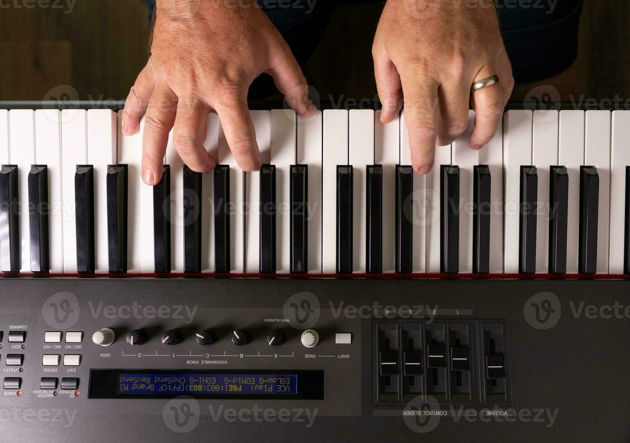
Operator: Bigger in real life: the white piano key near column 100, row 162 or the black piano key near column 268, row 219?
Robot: the white piano key
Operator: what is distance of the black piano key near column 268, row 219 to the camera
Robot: 435mm
